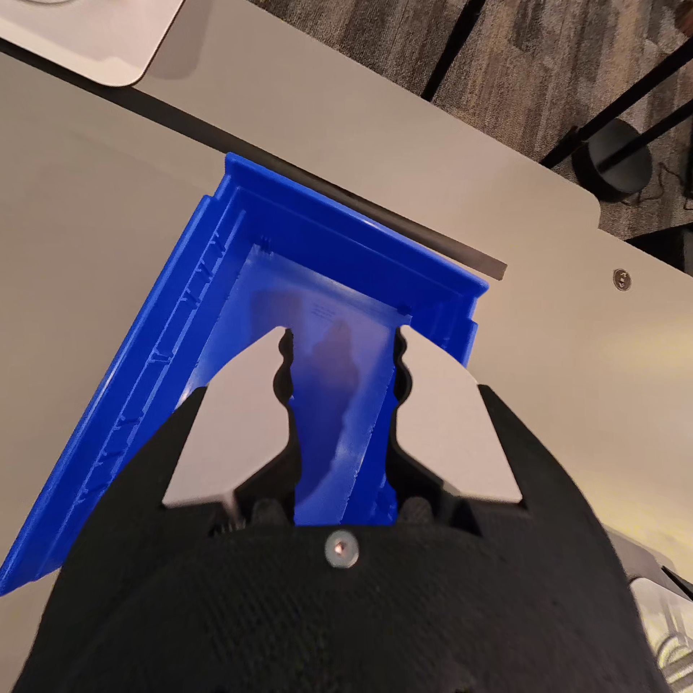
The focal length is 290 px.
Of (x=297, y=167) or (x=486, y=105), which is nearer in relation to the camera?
(x=297, y=167)

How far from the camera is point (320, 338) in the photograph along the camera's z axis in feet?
0.975

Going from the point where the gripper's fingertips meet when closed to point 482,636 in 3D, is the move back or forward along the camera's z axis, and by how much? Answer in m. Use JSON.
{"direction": "back", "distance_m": 0.104}

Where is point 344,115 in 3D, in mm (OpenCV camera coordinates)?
(-2, -263, 331)

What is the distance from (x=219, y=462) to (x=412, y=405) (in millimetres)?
53

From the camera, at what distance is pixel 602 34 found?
150.7 cm

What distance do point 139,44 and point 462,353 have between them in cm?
42.3

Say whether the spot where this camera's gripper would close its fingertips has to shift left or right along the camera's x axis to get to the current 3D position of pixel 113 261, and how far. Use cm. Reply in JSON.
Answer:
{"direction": "left", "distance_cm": 21.0}

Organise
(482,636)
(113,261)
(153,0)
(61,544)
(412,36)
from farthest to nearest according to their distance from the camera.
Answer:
(412,36) > (153,0) > (113,261) > (61,544) > (482,636)

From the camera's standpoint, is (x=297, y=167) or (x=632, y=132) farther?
(x=632, y=132)

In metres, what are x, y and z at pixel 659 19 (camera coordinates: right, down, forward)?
(1.748, -1.824, 1.623)

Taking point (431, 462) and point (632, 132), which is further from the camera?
point (632, 132)

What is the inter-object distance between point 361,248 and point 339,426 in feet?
0.561

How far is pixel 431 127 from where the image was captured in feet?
1.167

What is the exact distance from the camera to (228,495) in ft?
0.205

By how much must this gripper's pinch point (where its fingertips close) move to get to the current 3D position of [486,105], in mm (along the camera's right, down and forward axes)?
(622, -1067, 1147)

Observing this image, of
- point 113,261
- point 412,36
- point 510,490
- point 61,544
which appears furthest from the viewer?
point 412,36

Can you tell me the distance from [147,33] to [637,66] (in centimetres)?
244.0

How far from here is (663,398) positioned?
1.427ft

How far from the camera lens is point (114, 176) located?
271mm

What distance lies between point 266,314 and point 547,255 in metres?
0.360

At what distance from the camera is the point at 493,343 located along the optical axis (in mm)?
345

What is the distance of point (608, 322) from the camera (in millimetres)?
426

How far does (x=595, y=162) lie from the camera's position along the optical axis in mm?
1300

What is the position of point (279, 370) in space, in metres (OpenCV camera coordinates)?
(-0.023, 0.008, 0.100)

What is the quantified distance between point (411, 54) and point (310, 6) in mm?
440

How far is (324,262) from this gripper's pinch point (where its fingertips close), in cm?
15.6
